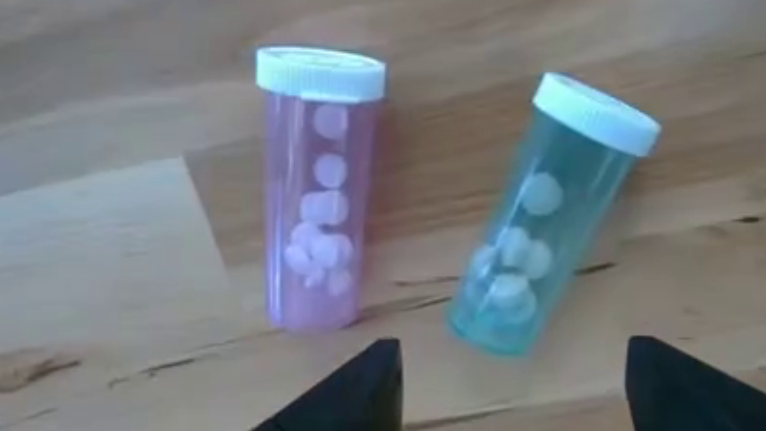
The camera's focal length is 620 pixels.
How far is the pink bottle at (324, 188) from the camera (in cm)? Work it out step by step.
Actual size ≈ 2.4 cm
Edge pixels: (265, 188), (370, 188)
Size in the image = 370 - 265 = 105 px
Distance = focal length * actual size / size in the image = 620 * 2.4 / 105 = 14.2 cm
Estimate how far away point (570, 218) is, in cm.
14.1
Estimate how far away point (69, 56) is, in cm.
14.8
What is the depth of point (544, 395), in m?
0.176
